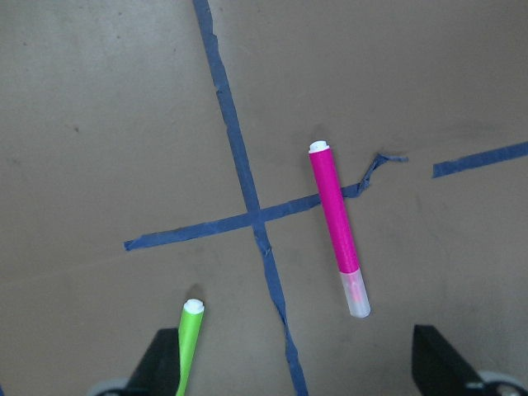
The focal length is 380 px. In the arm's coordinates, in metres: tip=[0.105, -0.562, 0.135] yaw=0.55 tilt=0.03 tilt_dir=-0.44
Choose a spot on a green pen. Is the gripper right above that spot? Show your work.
Green pen: pixel (193, 308)
Going straight down, the gripper lands at: (279, 255)
Gap right in the picture ≈ -0.065 m
Gap up in the picture ≈ -0.037 m
Picture right, in the arm's axes = (cos(yaw), sin(yaw)) = (cos(0.55), sin(0.55)) = (0.853, 0.523)
Picture up, in the arm's axes = (-sin(yaw), cos(yaw)) = (-0.523, 0.853)
Move = gap right × picture right + gap up × picture up = -0.065 × (0.853, 0.523) + (-0.037) × (-0.523, 0.853) = (-0.036, -0.066) m
New position = tip + move = (0.105, -0.562) + (-0.036, -0.066) = (0.069, -0.628) m
Length of the move = √((-0.036)² + (-0.066)²) = 0.075 m
Lined up (within 0.02 m)? 0.075 ≥ 0.02, so no
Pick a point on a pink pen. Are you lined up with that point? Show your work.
Pink pen: pixel (328, 186)
Going straight down, the gripper lands at: (279, 255)
Gap right in the picture ≈ 0.035 m
Gap up in the picture ≈ 0.054 m
Picture right, in the arm's axes = (cos(yaw), sin(yaw)) = (cos(0.55), sin(0.55)) = (0.853, 0.523)
Picture up, in the arm's axes = (-sin(yaw), cos(yaw)) = (-0.523, 0.853)
Move = gap right × picture right + gap up × picture up = 0.035 × (0.853, 0.523) + 0.054 × (-0.523, 0.853) = (0.002, 0.064) m
New position = tip + move = (0.105, -0.562) + (0.002, 0.064) = (0.107, -0.498) m
Length of the move = √(0.002² + 0.064²) = 0.064 m
Lined up (within 0.02 m)? 0.064 ≥ 0.02, so no
